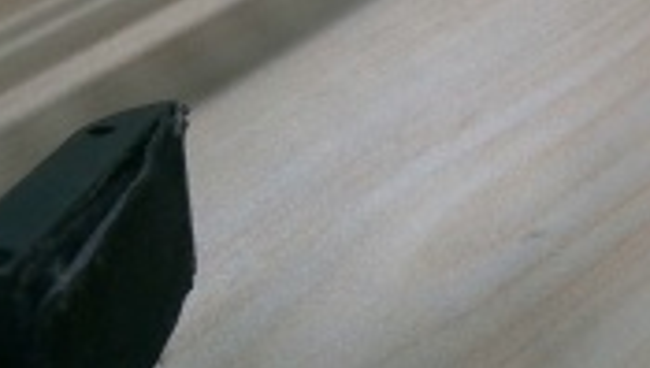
pixel (154, 35) distance from viewpoint	14.7 centimeters.
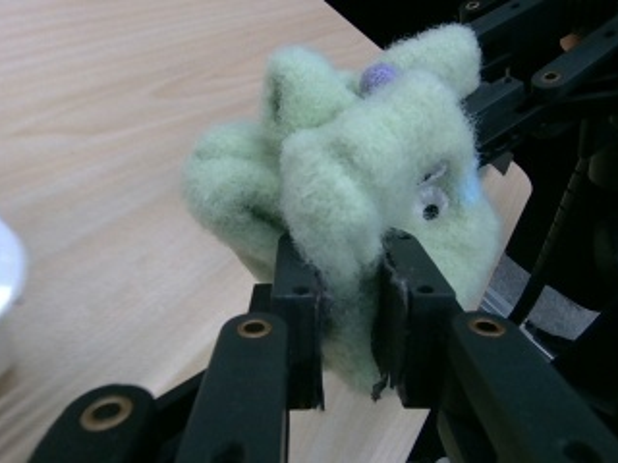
pixel (506, 271) distance from viewpoint	123.1 centimeters.
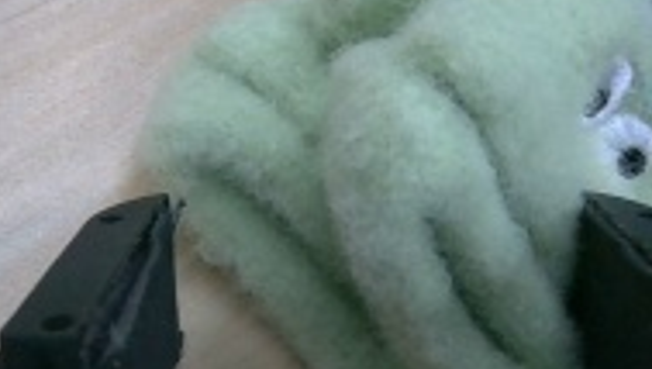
pixel (132, 22) distance from viewpoint	12.5 centimeters.
